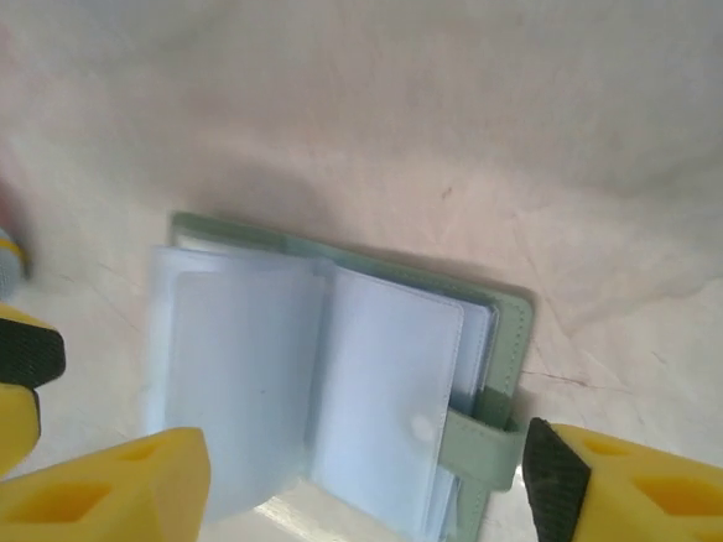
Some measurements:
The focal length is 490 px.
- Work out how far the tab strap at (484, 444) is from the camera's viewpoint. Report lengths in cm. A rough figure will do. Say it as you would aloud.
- sixteen centimetres
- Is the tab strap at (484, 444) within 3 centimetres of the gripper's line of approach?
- no
